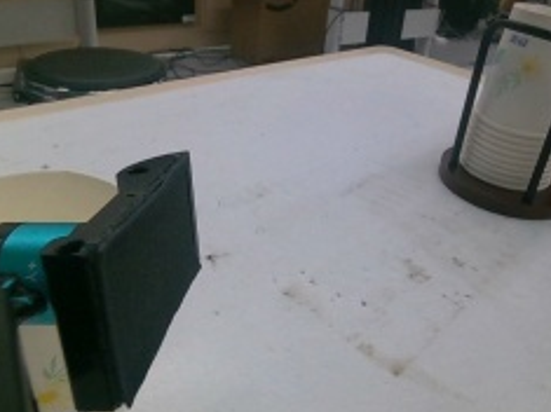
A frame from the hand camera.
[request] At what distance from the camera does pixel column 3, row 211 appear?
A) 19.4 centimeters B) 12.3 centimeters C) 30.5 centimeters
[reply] A
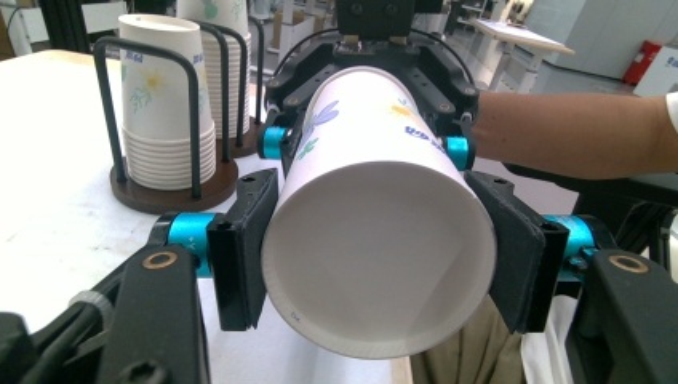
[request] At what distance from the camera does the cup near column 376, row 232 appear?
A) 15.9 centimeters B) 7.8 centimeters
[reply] B
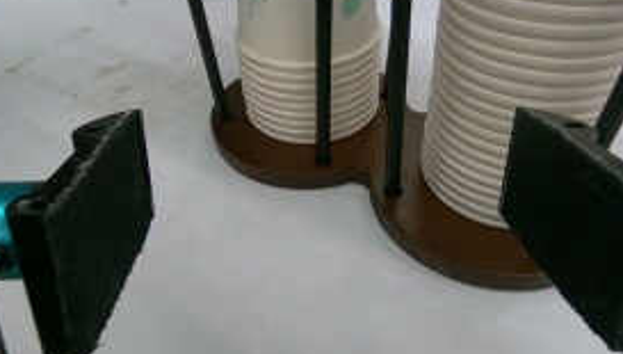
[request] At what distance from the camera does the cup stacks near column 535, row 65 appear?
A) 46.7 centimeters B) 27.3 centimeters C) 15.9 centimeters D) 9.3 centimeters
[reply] C
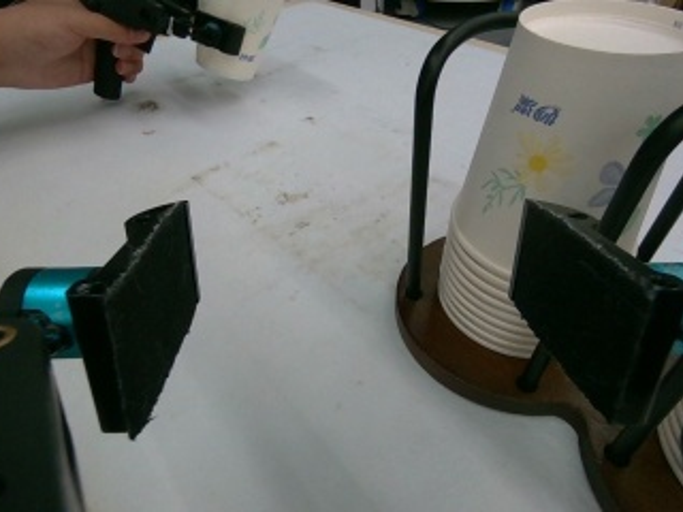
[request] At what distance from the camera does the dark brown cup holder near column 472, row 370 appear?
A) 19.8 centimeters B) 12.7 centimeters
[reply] A
